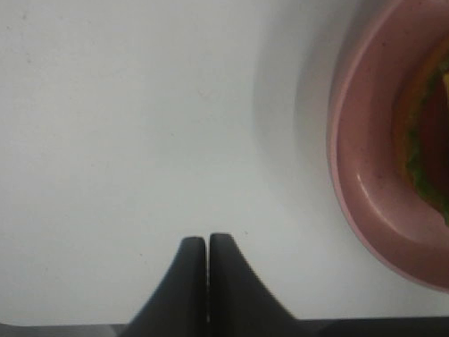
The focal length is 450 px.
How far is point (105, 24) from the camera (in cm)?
22.7
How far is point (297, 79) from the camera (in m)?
0.242
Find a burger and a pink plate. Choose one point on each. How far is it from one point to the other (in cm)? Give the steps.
Burger: pixel (444, 132), depth: about 23.5 cm
Pink plate: pixel (359, 159), depth: about 25.0 cm
Offset in the image plane: about 4.1 cm
Depth offset = 25.0 - 23.5 = 1.5 cm
Distance = sqrt(offset in the image plane^2 + depth offset^2) = sqrt(4.1^2 + 1.5^2) = 4.4 cm
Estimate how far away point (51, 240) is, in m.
0.257
